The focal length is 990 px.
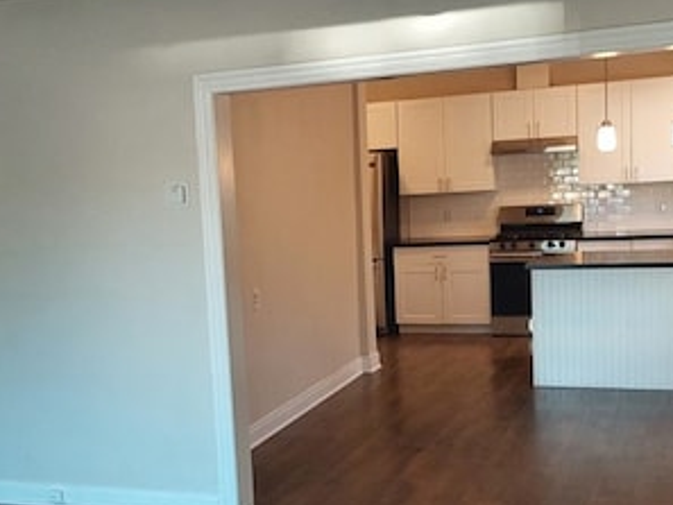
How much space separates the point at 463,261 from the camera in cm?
955

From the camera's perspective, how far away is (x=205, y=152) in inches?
169

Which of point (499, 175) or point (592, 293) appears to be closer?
point (592, 293)

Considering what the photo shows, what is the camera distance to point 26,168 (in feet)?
15.1

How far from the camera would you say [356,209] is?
7828mm

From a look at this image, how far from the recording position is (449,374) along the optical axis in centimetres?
767

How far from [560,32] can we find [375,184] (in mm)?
5986

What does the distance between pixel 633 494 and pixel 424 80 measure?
6351 millimetres

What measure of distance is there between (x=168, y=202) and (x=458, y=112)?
18.4 feet

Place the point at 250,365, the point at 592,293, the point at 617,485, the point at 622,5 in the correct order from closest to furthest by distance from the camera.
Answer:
the point at 622,5 < the point at 617,485 < the point at 250,365 < the point at 592,293

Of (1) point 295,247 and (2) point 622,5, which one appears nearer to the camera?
(2) point 622,5

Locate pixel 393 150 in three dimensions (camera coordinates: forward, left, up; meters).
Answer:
(9.78, -0.54, 0.98)

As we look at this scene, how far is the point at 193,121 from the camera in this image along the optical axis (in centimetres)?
432

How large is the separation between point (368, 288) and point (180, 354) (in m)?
3.65

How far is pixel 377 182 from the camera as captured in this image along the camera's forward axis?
384 inches

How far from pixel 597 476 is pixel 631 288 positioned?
7.24ft

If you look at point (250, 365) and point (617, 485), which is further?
point (250, 365)

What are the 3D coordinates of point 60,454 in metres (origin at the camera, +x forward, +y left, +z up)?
(4.70, 1.35, -0.98)

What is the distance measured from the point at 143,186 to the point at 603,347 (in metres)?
3.82

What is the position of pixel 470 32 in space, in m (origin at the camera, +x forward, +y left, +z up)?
(3.92, -0.51, 0.84)

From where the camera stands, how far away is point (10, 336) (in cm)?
473

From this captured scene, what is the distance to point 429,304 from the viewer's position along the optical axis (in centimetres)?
970

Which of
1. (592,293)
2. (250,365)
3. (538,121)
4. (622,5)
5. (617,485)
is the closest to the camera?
(622,5)
